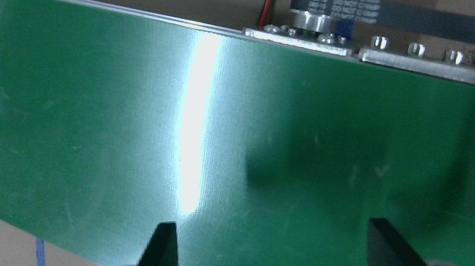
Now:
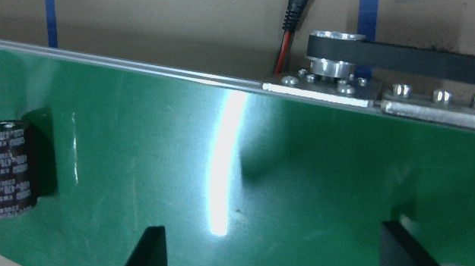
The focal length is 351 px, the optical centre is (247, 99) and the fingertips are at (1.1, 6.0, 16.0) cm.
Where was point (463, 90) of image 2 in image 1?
[437, 45]
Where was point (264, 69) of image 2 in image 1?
[247, 24]
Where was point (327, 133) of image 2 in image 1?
[305, 80]
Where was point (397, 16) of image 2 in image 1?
out of view
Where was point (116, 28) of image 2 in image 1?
out of view
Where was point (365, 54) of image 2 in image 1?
[347, 8]
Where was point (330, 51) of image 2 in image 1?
[313, 4]
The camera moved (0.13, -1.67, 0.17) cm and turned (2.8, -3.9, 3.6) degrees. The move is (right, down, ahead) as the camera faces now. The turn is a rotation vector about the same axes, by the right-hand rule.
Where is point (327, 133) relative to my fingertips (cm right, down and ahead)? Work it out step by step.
In image 1: (305, 80)
Lens distortion: small
Corrected for the turn = (305, 80) rotated by (-2.8, 3.9, -3.6) degrees = (329, 93)
Parallax in y = 93 - 133 = -40 px
Pixels from centre = 93 - 99 = -6 px
Depth = (focal length * move down - pixels from centre * move ahead) / parallax = (351 * (-1.67) - (-6) * 0.17) / (-40) = (-586.17 - (-1.02)) / (-40) = -585.15 / (-40) = 14.6 cm
Right of the camera = (x - centre x) * depth / focal length = (327 - 247) * 14.6 / 351 = 3.3 cm
Down from the camera = (y - centre y) * depth / focal length = (133 - 99) * 14.6 / 351 = 1.4 cm
From the fingertips = (right, down, depth) - fingertips = (3.3, 1.4, 14.6) - (1.1, 6.0, 16.0) = (2.2, -4.6, -1.4) cm
Would closing now pinch that exact spot? no
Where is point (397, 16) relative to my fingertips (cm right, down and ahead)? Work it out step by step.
In image 1: out of view, so can't triangulate
Estimated depth: about 19.2 cm
Right of the camera = (x - centre x) * depth / focal length = (397 - 247) * 19.2 / 351 = 8.2 cm
Down from the camera = (y - centre y) * depth / focal length = (16 - 99) * 19.2 / 351 = -4.5 cm
From the fingertips = (right, down, depth) - fingertips = (8.2, -4.5, 19.2) - (1.1, 6.0, 16.0) = (7.1, -10.5, 3.2) cm
Would closing now pinch that exact spot? no
